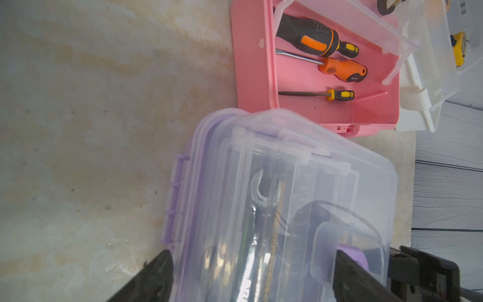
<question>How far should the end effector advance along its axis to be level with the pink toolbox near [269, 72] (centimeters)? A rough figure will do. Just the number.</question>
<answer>8</answer>
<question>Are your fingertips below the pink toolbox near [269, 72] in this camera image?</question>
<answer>yes</answer>
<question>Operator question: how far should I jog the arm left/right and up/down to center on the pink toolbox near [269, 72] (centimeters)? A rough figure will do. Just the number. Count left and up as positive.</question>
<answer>(-2, 8)</answer>
